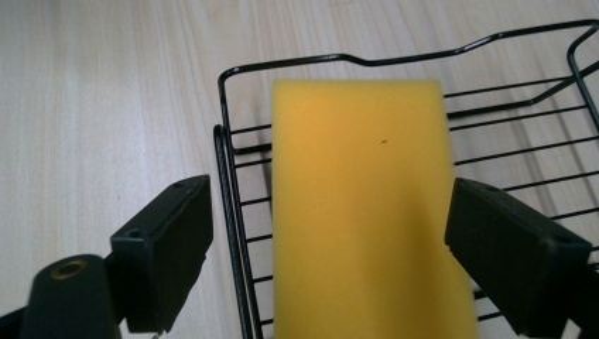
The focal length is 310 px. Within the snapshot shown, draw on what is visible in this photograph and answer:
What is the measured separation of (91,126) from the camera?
0.184m

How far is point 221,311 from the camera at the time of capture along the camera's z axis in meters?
0.162

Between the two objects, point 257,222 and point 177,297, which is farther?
point 257,222

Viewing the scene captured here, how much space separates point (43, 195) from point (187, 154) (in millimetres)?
83

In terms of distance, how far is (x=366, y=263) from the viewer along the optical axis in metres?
0.107

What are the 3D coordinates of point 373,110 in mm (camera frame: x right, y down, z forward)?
(30, -23, 122)

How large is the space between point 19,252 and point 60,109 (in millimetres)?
84

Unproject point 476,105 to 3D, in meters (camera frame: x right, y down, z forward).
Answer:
(0.115, -0.041, 0.198)

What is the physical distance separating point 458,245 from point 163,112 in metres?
0.173

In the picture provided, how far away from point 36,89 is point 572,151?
33.8 centimetres

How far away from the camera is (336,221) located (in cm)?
11.0

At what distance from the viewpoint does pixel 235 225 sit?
0.435 ft

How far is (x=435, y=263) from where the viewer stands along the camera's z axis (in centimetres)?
10.8

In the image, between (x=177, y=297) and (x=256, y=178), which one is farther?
(x=256, y=178)

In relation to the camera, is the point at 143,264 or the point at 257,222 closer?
the point at 143,264

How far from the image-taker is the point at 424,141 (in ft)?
0.393

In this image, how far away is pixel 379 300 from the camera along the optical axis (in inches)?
4.08

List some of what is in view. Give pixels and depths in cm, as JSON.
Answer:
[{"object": "yellow sponge", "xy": [363, 205], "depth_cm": 11.2}, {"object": "black rack", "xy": [233, 185], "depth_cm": 14.0}]
